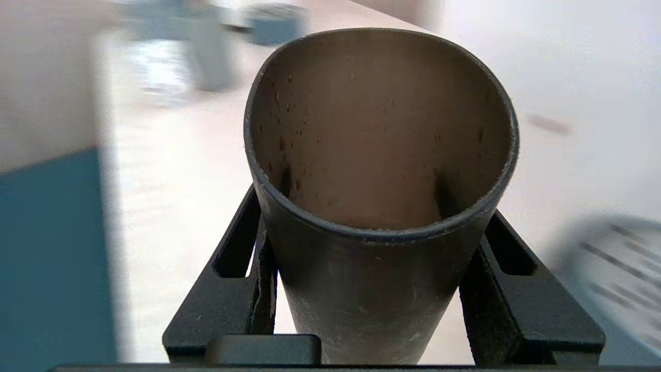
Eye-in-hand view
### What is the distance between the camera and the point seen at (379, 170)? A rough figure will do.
approximately 6 in

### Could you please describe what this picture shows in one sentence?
A dark, round, open-topped cup with droplets or specks inside is held between black gripper fingers, with a blurry pale surface and other objects in the background.

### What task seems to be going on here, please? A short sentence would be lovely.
The gripper seems to be picking up or moving a dark cup.

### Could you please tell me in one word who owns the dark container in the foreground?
Unknown

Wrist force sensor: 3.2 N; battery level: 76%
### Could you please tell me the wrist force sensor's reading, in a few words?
It reads 3.2 N.

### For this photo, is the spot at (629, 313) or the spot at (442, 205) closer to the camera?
the spot at (442, 205)

